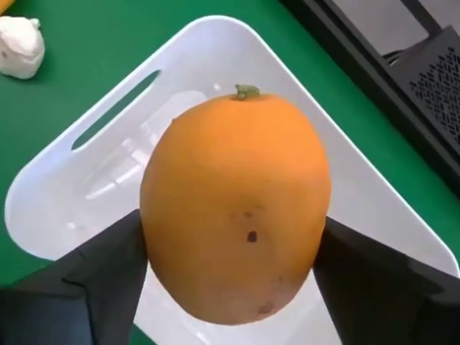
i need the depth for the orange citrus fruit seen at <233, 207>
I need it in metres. 0.077m
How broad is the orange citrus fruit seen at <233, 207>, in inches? 2.1in
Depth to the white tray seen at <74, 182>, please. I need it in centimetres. 20.0cm
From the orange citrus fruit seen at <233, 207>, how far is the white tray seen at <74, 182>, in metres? 0.152m
